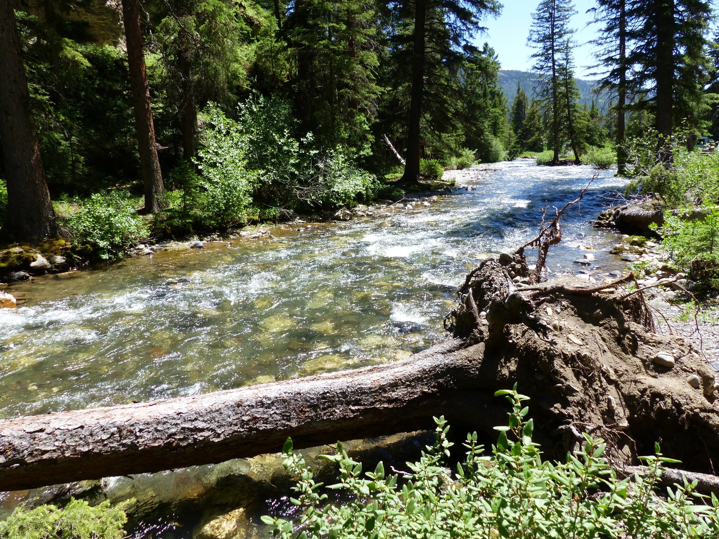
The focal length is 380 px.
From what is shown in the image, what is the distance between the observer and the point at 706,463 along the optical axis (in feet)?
8.43

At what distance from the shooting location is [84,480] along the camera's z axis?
2.61 metres

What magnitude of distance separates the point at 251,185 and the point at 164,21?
5.43 metres

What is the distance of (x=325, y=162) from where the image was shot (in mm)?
14305

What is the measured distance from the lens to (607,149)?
29156 millimetres

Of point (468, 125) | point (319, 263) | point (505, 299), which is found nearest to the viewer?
point (505, 299)

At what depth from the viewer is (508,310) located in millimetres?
2951

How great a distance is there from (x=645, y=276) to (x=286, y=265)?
247 inches

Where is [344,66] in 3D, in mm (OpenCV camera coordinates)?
(-586, -8165, 15305)

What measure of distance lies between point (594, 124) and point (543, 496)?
54713 millimetres

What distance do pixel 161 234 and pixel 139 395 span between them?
23.2 ft

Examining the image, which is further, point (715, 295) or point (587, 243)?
point (587, 243)

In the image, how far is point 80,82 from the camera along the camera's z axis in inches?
574

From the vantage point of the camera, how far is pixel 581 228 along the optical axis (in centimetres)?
1103

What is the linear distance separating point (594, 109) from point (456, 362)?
3760cm

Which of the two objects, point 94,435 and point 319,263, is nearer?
point 94,435

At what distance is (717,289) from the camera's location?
5.19 meters

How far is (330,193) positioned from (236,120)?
6234mm

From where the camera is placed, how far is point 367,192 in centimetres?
1567

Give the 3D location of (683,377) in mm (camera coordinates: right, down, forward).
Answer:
(2517, 843, 2957)

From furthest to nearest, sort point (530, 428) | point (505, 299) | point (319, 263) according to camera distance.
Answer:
point (319, 263) > point (505, 299) > point (530, 428)

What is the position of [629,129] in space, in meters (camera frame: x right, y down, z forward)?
(16.49, -8.57, 23.22)
